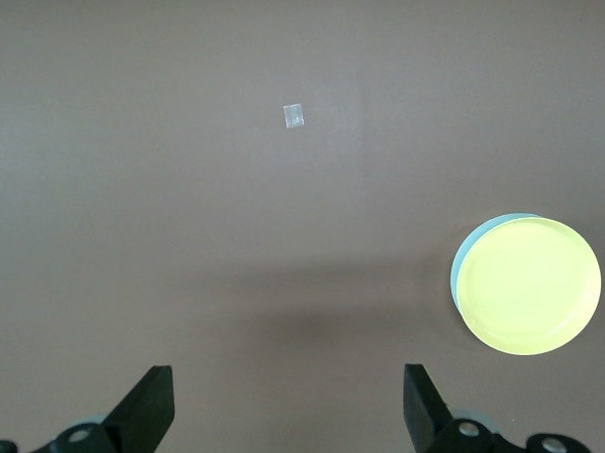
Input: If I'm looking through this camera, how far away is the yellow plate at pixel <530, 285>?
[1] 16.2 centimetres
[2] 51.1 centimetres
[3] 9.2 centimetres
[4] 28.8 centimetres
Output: 2
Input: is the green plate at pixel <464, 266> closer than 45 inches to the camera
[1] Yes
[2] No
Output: 1
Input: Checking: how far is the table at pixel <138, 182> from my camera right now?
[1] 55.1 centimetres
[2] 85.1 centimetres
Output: 1
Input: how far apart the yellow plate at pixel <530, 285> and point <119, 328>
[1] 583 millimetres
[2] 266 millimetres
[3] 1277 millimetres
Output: 1
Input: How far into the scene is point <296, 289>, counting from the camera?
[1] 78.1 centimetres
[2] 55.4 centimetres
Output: 2
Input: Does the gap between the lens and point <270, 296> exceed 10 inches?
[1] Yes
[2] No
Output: 1
